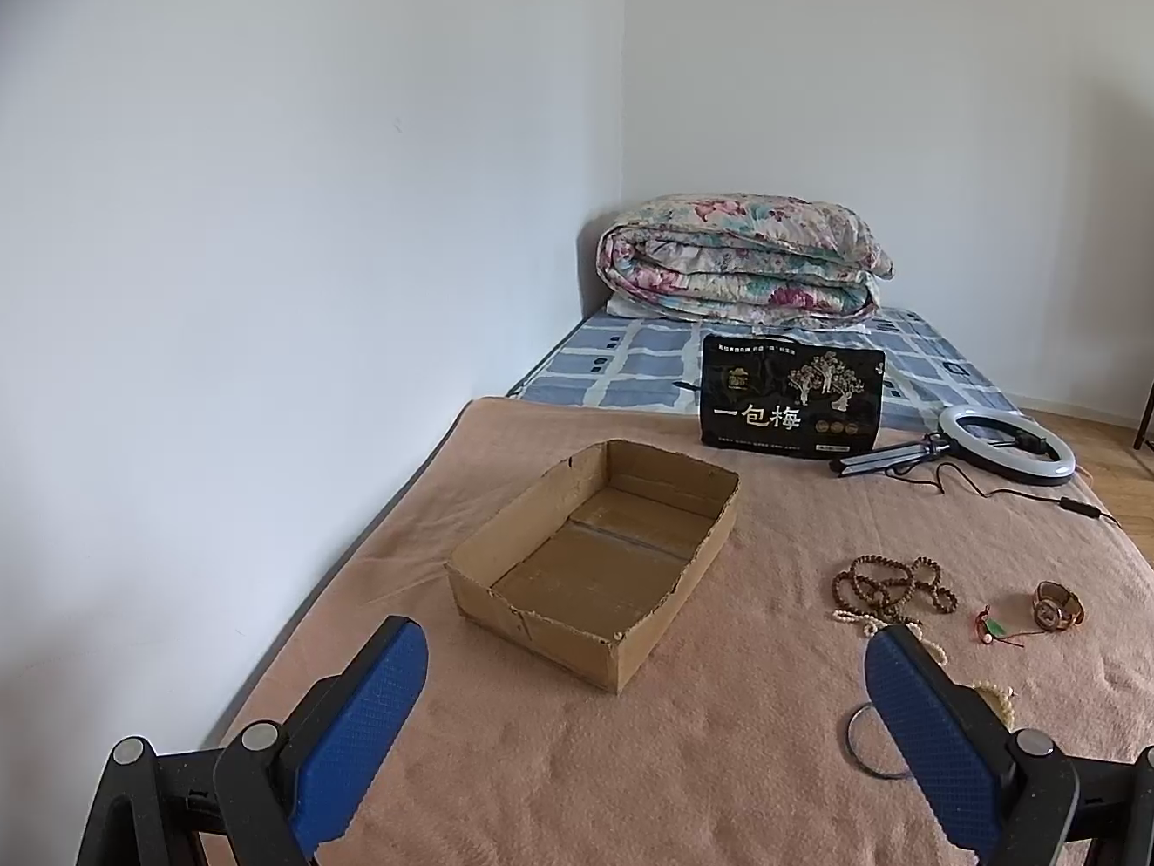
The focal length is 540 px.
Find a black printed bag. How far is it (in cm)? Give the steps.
Position in the image: (791, 394)
Edges: (781, 456), (795, 341)
Span in the image = sqrt((795 - 781)^2 + (456 - 341)^2) = 116 px
True span ≈ 15.0 cm
Depth = focal length * true span / span in the image = 540 * 15.0 / 116 = 69.8 cm
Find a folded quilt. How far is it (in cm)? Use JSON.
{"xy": [739, 259], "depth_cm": 123.9}
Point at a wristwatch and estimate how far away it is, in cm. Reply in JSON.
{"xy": [1059, 603], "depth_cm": 42.4}
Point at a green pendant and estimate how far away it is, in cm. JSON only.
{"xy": [995, 627], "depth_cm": 41.0}
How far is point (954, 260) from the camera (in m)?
1.526
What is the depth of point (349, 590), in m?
0.455
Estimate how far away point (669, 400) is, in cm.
86.3
